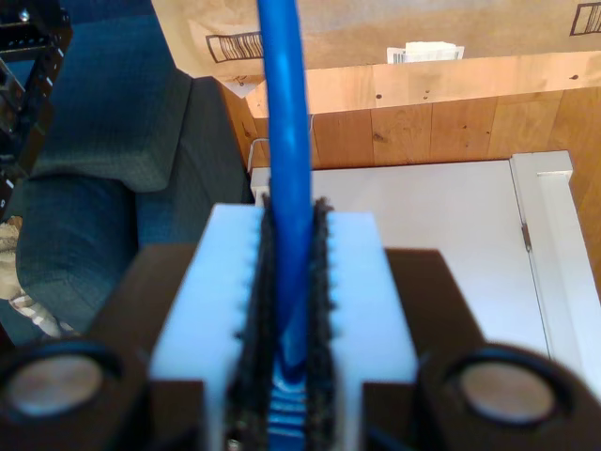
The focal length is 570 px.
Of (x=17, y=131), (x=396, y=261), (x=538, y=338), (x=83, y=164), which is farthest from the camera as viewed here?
(x=538, y=338)

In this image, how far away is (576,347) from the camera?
5.664ft

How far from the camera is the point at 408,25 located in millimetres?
564

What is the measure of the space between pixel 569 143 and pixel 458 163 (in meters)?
0.377

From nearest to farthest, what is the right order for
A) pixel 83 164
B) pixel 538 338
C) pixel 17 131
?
1. pixel 17 131
2. pixel 83 164
3. pixel 538 338

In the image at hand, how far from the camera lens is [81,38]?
132.3 cm

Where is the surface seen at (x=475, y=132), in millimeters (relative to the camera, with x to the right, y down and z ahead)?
(584, -317, 1997)

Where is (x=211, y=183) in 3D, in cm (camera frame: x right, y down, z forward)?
(-26.7, -11.1, 159.6)

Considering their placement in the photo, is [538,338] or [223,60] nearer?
[223,60]

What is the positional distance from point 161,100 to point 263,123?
30.67 inches

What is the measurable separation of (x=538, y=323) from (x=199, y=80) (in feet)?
4.063

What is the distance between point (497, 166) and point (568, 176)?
24.1 cm

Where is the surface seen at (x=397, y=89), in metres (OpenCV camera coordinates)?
(0.121, -0.179, 0.768)

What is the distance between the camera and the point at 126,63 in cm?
125.7

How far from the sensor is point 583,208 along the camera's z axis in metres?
2.294

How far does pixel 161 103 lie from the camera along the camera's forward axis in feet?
3.974

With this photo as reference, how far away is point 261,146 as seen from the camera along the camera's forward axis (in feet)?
6.810

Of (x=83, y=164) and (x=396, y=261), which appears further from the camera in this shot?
(x=83, y=164)

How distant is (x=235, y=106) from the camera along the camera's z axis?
1906 mm

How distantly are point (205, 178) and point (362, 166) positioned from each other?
2.705 ft

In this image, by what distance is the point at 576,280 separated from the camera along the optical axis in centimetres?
182.0

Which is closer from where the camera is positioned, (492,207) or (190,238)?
(190,238)

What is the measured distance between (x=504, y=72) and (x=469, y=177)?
4.626ft
